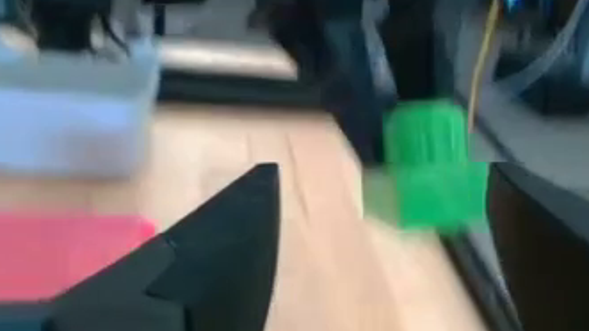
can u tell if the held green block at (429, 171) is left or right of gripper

Relative to the end effector, the held green block at (429, 171) falls on the right.

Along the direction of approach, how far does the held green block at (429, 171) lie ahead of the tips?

For the fingertips to be even with the held green block at (429, 171), the arm must advance 0.059 m.

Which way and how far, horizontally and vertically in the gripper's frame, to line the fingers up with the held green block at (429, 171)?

To center the held green block at (429, 171) on the tool axis, the gripper moves 0.020 m to the right and 0.030 m down.

